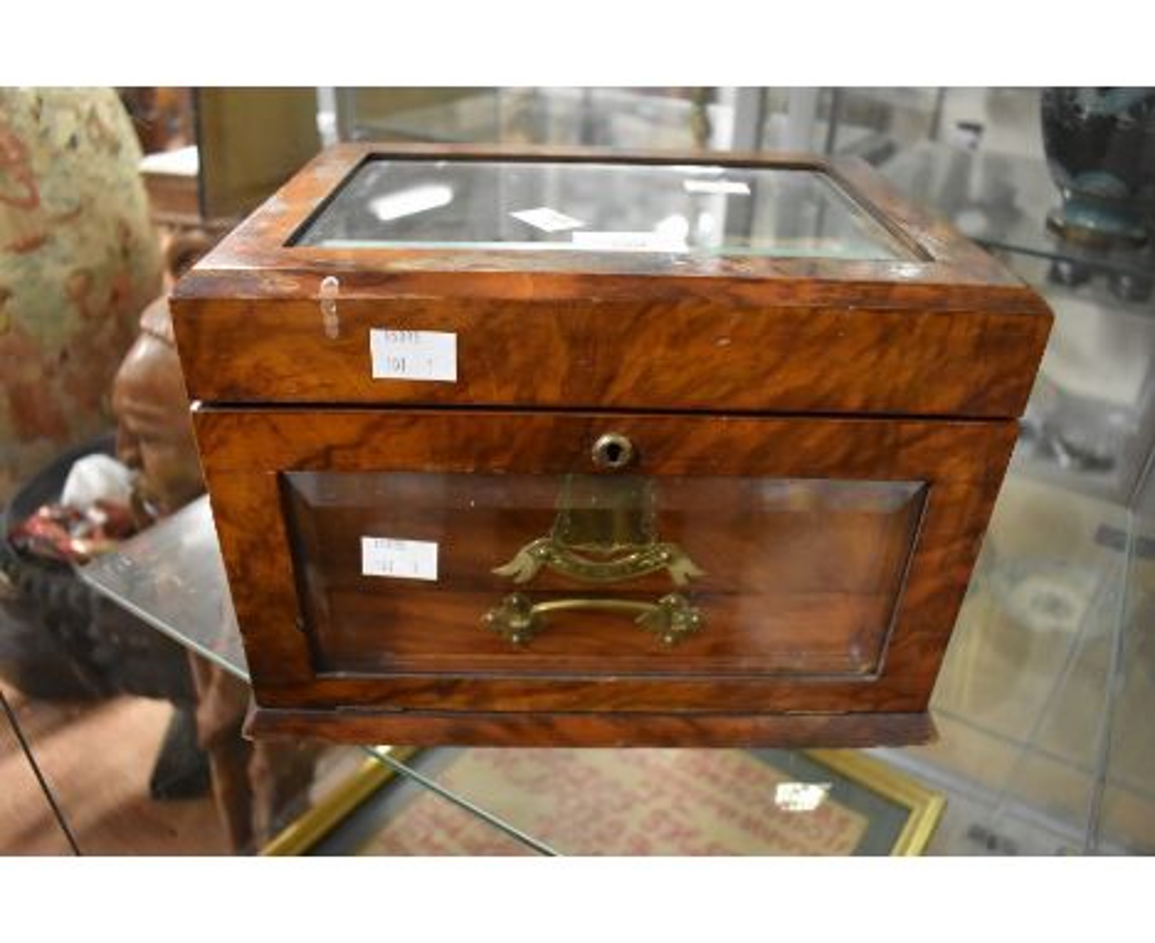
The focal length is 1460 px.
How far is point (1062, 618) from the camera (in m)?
0.681
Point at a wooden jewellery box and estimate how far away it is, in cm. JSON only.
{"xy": [603, 443], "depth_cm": 47.5}
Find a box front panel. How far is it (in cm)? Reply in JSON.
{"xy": [598, 556], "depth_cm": 51.0}
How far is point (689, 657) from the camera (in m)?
0.535
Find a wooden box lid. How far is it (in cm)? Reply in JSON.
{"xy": [610, 285], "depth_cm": 46.2}
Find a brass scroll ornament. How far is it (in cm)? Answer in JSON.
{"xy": [600, 556], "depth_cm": 51.0}
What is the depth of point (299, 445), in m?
0.481
